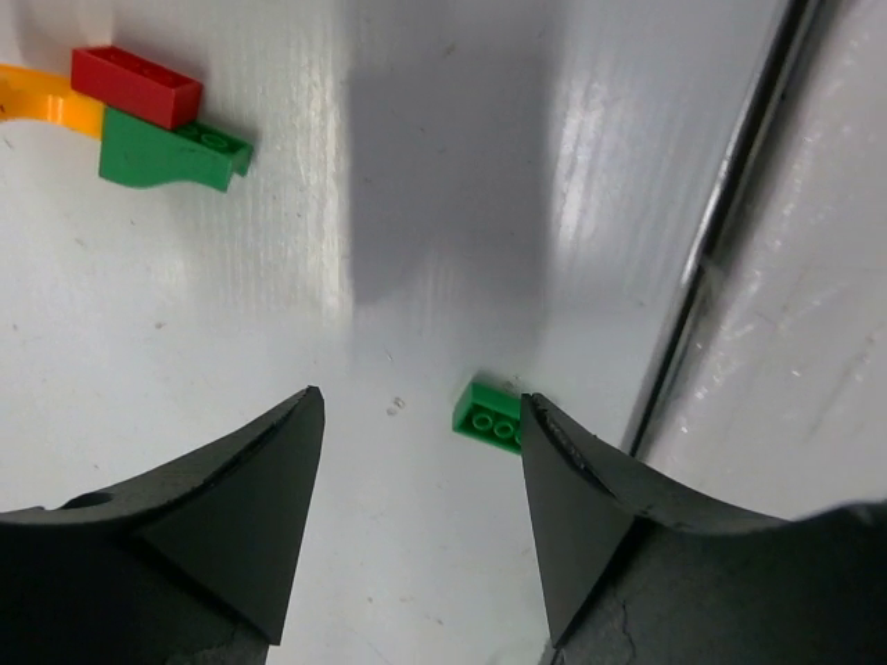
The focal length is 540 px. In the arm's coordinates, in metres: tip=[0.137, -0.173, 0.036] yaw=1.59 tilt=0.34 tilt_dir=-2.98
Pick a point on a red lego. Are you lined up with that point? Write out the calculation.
Red lego: at (121, 79)
Where the gripper would land: (430, 337)
Offset right in the picture ≈ -0.072 m
Offset up in the picture ≈ 0.078 m
Picture right, in the arm's axes = (cos(yaw), sin(yaw)) = (cos(1.59), sin(1.59)) = (-0.019, 1.000)
Picture up, in the arm's axes = (-sin(yaw), cos(yaw)) = (-1.000, -0.019)
Move = offset right × picture right + offset up × picture up = -0.072 × (-0.019, 1.000) + 0.078 × (-1.000, -0.019) = (-0.077, -0.073) m
Target = tip + move = (0.137, -0.173) + (-0.077, -0.073) = (0.060, -0.246) m
Length of the move = √((-0.077)² + (-0.073)²) = 0.106 m
Lined up (within 0.02 m)? 0.106 ≥ 0.02, so no
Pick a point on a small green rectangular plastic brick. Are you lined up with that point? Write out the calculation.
Small green rectangular plastic brick: at (488, 412)
Where the gripper would land: (430, 337)
Offset right in the picture ≈ 0.021 m
Offset up in the picture ≈ -0.023 m
Picture right, in the arm's axes = (cos(yaw), sin(yaw)) = (cos(1.59), sin(1.59)) = (-0.019, 1.000)
Picture up, in the arm's axes = (-sin(yaw), cos(yaw)) = (-1.000, -0.019)
Move = offset right × picture right + offset up × picture up = 0.021 × (-0.019, 1.000) + (-0.023) × (-1.000, -0.019) = (0.023, 0.021) m
Target = tip + move = (0.137, -0.173) + (0.023, 0.021) = (0.160, -0.152) m
Length of the move = √(0.023² + 0.021²) = 0.031 m
Lined up (within 0.02 m)? 0.031 ≥ 0.02, so no
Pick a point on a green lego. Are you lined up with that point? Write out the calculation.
Green lego: at (143, 155)
Where the gripper would land: (430, 337)
Offset right in the picture ≈ -0.071 m
Offset up in the picture ≈ 0.061 m
Picture right, in the arm's axes = (cos(yaw), sin(yaw)) = (cos(1.59), sin(1.59)) = (-0.019, 1.000)
Picture up, in the arm's axes = (-sin(yaw), cos(yaw)) = (-1.000, -0.019)
Move = offset right × picture right + offset up × picture up = -0.071 × (-0.019, 1.000) + 0.061 × (-1.000, -0.019) = (-0.060, -0.072) m
Target = tip + move = (0.137, -0.173) + (-0.060, -0.072) = (0.077, -0.245) m
Length of the move = √((-0.060)² + (-0.072)²) = 0.094 m
Lined up (within 0.02 m)? 0.094 ≥ 0.02, so no
